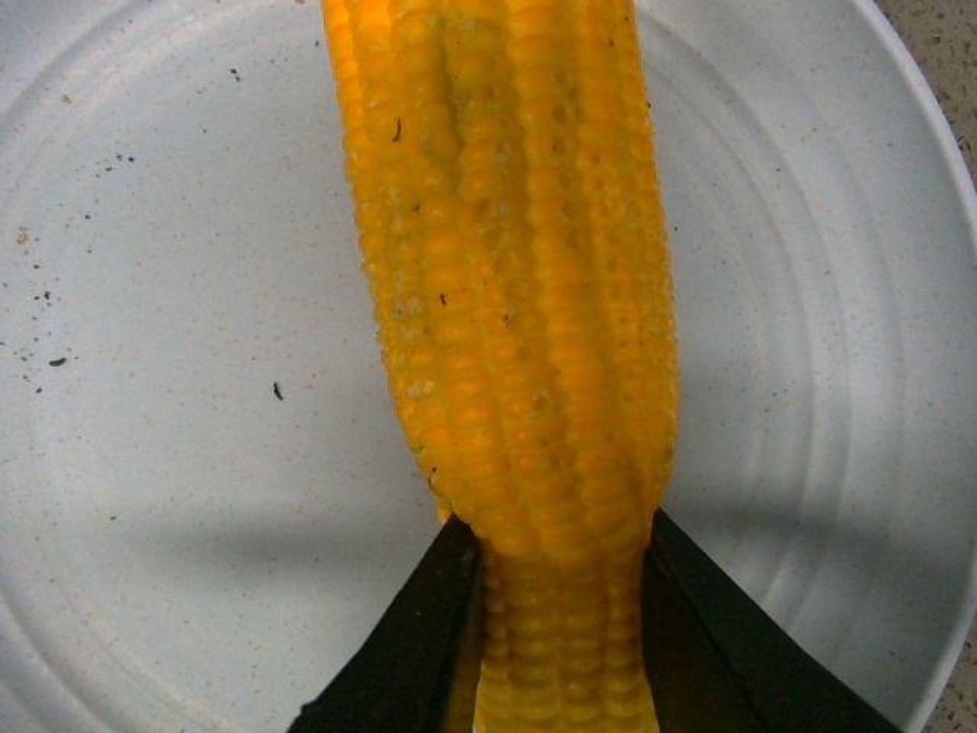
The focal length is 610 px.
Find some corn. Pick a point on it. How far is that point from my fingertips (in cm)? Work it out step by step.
Where the fingertips would meet: at (537, 510), depth ~ 10.0 cm
Corn: at (499, 156), depth ~ 8.0 cm
Ahead = object depth - fingertip depth = 8.0 - 10.0 = -2.0 cm
Right of the fingertips ~ -0.6 cm
Down from the fingertips ~ -5.1 cm
Total distance = sqrt(ahead**2 + right**2 + down**2) = sqrt((-2.0)**2 + (-0.6)**2 + (-5.1)**2) = 5.5 cm
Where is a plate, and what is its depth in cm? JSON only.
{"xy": [219, 515], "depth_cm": 12.6}
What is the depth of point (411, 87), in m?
0.08
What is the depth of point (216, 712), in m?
0.13
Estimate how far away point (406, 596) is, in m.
0.07
